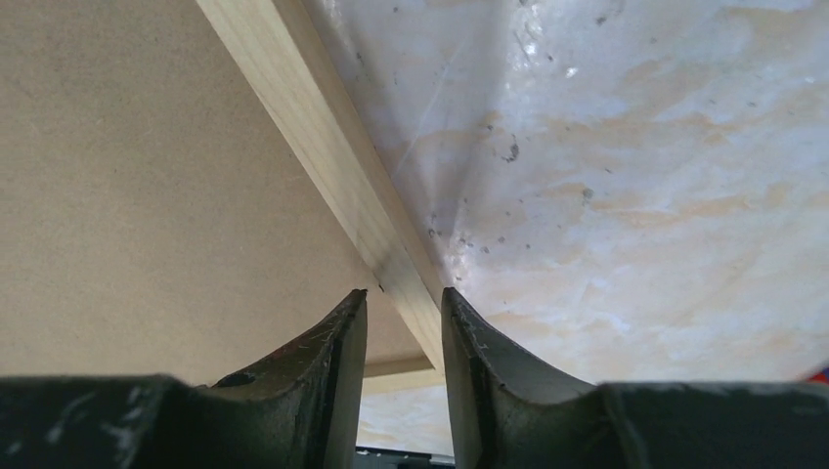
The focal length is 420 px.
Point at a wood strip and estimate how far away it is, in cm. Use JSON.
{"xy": [266, 31], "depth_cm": 8.9}
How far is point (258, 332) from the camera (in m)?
0.189
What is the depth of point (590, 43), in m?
0.102
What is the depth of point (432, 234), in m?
0.150
